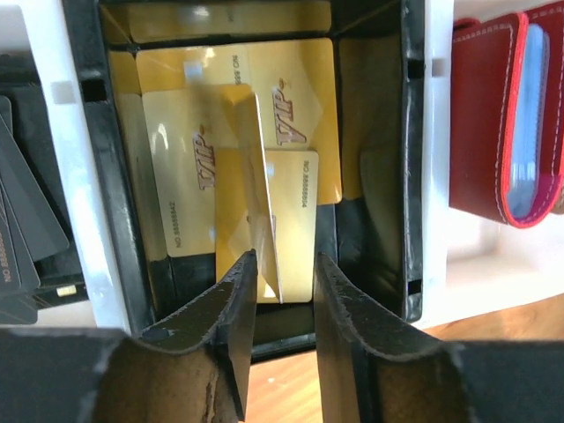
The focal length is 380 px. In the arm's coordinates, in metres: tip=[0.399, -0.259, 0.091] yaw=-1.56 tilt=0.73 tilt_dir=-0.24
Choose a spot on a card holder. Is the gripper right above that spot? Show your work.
Card holder: pixel (489, 44)
Going straight down, the gripper lands at: (269, 236)
Gap right in the image ≈ 0.063 m
Gap up in the image ≈ 0.078 m
Image right, in the arm's axes = (cos(yaw), sin(yaw)) = (cos(-1.56), sin(-1.56)) = (0.011, -1.000)
Image up, in the arm's axes = (-sin(yaw), cos(yaw)) = (1.000, 0.011)
Move = gap right × image right + gap up × image up = 0.063 × (0.011, -1.000) + 0.078 × (1.000, 0.011) = (0.079, -0.062) m
New position = tip + move = (0.399, -0.259) + (0.079, -0.062) = (0.478, -0.321) m
Distance to move = √(0.079² + (-0.062)²) = 0.100 m
Lined up (within 0.02 m)? 0.100 ≥ 0.02, so no
